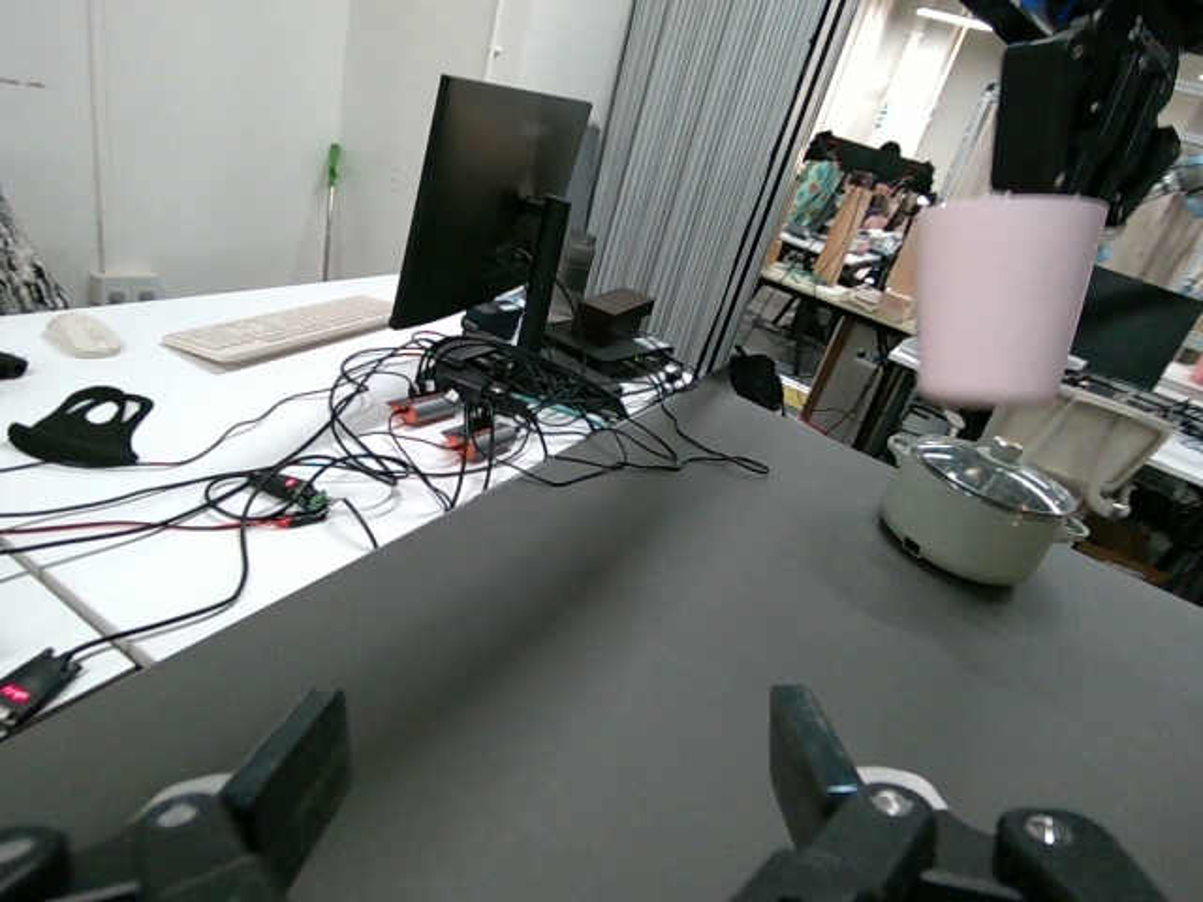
the pot seen at (982,512) width across: 293 mm
distance camera to the pot seen at (982,512): 1000 mm
